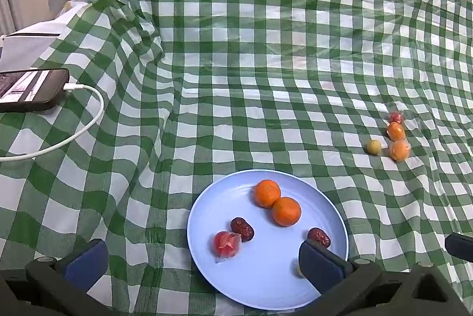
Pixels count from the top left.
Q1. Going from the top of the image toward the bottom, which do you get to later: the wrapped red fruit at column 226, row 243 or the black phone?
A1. The wrapped red fruit.

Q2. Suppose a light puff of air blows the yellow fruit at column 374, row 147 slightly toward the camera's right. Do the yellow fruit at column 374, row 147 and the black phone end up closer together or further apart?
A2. Further apart.

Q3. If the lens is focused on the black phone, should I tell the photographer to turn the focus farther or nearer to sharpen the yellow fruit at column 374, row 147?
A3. Farther.

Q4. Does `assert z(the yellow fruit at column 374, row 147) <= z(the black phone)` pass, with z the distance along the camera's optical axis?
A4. No.

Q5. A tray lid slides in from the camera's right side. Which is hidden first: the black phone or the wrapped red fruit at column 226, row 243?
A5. The wrapped red fruit.

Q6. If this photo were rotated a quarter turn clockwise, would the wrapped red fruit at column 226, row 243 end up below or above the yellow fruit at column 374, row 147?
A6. Above.

